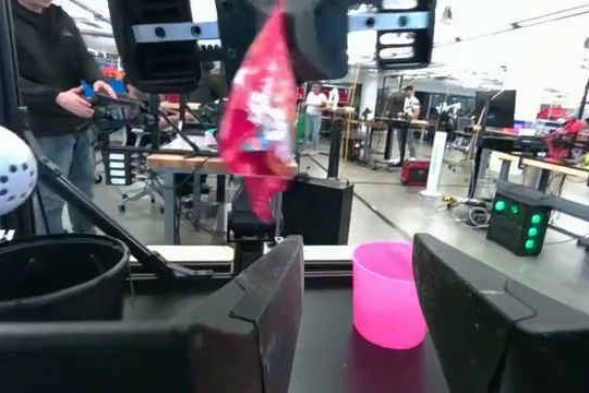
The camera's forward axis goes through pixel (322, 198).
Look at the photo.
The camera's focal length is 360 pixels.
**Question:** From the gripper's fingertips, what is the position of the packet, in centimeters? Axes: x right, y up, z backward.
**Answer:** (-2.9, 4.4, 0.1)

**Question:** Estimate the camera-relative 3D coordinates of the pink cup. Units: centimeters. Axes: x right, y up, z backward.
**Answer:** (9.1, -14.0, -48.5)

